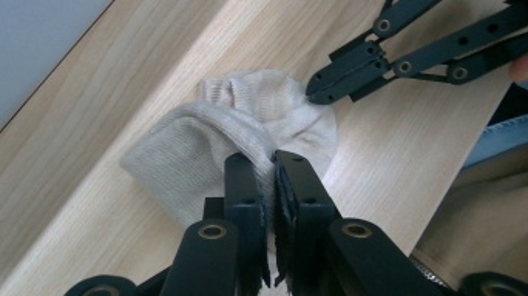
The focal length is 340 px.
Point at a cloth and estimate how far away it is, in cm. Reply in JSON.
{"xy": [209, 134], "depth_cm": 12.3}
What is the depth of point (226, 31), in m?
0.185
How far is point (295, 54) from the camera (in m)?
0.193
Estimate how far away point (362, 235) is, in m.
0.074
